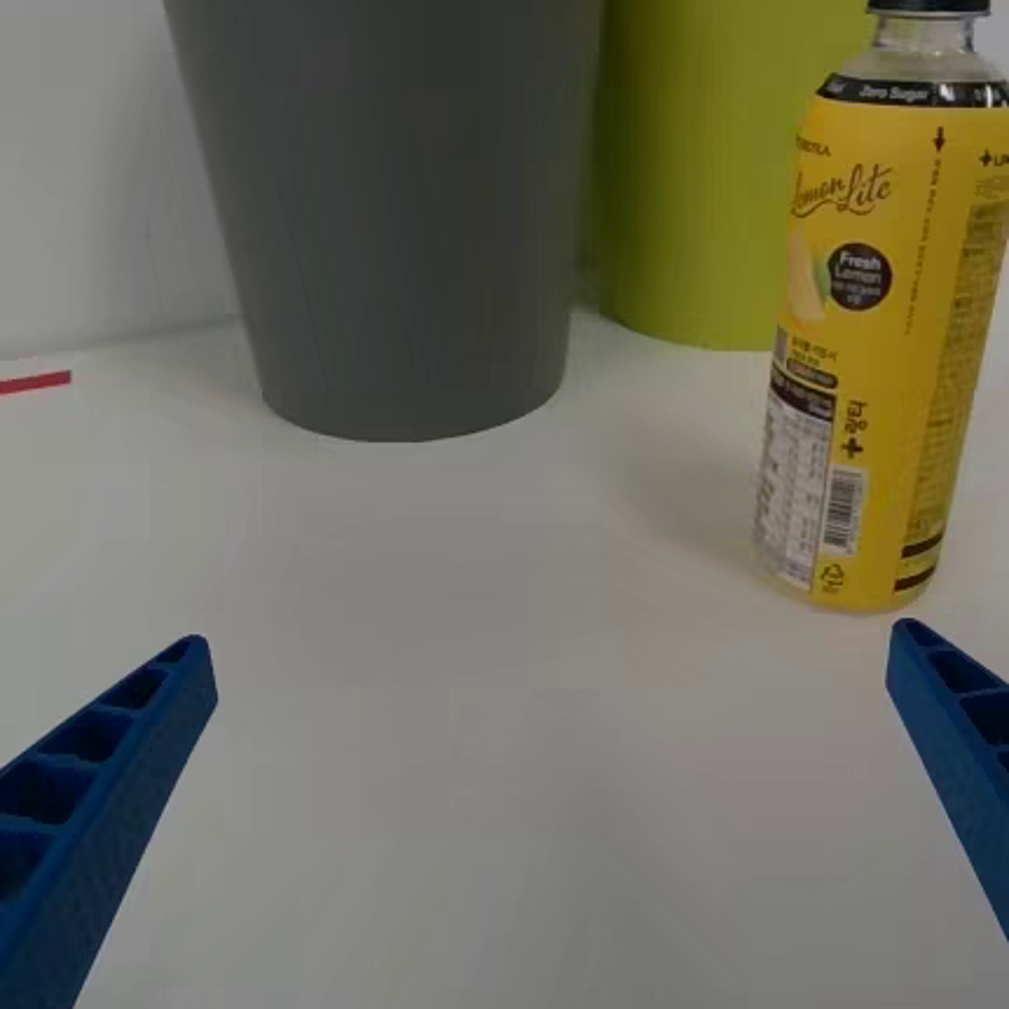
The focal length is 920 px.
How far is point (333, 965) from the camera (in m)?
0.196
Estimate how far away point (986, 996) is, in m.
0.190
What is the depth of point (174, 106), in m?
0.489
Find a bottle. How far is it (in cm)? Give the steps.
Pixel: (907, 183)
Opposite edges: (788, 253), (995, 276)
Span in the image = sqrt((995 - 788)**2 + (276 - 253)**2) = 208 px
Physical span ~ 5.8 cm
Distance from the camera = focal length * physical span / span in the image = 920 * 5.8 / 208 = 25.7 cm
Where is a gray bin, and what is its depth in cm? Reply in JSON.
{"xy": [392, 120], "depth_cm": 34.6}
